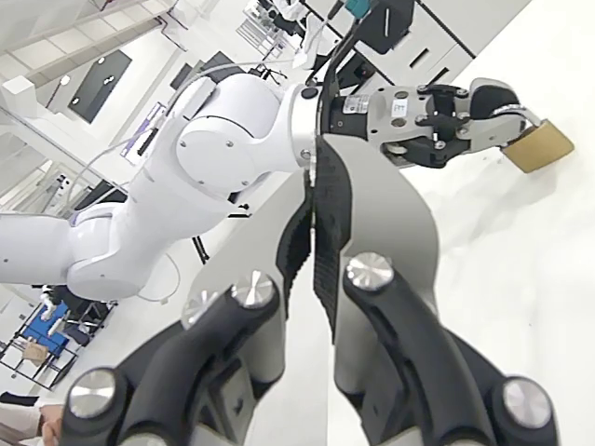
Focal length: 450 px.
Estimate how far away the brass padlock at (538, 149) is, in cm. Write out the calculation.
Real size ≈ 4.3 cm
Edges: (515, 165), (562, 133)
Apparent size = √((562 − 515)² + (165 − 133)²) = 57 px
Depth = focal length × real size / apparent size = 450 × 4.3 / 57 = 33.9 cm
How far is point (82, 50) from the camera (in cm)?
567.8
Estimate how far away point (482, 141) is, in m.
0.347
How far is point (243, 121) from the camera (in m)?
0.387
